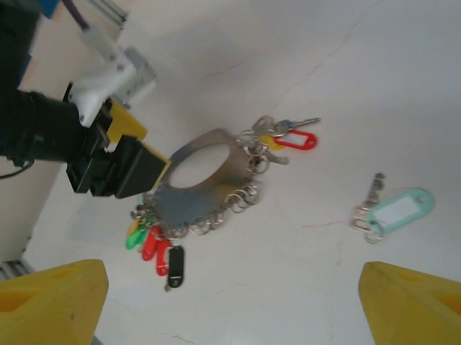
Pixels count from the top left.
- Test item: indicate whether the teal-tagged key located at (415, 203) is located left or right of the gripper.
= right
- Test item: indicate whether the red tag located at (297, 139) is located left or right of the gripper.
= right
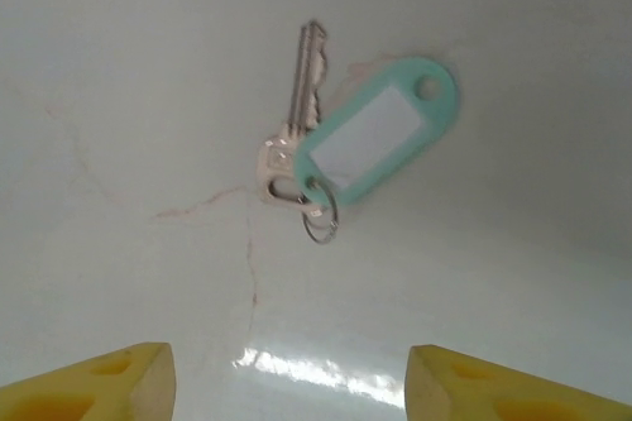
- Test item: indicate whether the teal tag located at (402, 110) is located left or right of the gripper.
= right
